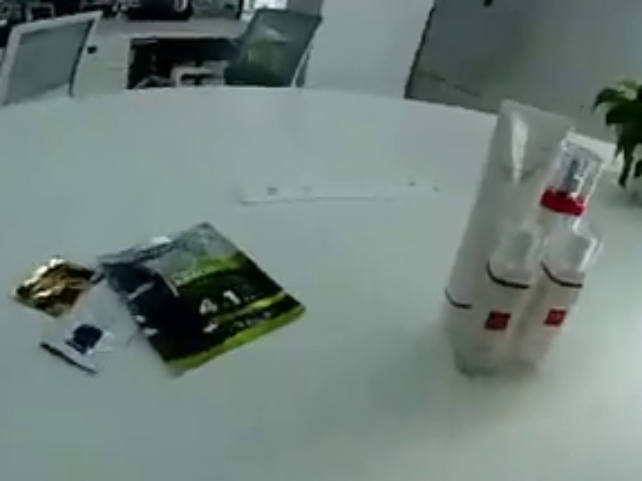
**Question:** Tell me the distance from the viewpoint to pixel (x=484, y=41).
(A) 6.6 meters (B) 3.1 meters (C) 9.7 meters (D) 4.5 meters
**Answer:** B

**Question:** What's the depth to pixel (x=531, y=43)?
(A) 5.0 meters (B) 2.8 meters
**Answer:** B

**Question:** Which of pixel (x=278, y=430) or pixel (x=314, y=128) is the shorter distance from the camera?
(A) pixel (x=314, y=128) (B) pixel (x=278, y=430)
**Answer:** B

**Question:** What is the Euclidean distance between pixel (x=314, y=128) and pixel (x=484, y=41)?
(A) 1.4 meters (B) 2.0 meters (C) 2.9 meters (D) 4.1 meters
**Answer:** C

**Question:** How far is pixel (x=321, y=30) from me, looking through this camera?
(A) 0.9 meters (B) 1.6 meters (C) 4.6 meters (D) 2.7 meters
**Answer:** D

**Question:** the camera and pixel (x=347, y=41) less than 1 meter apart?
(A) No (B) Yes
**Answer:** A

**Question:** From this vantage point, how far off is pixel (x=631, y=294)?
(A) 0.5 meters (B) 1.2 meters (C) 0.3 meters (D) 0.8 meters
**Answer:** A

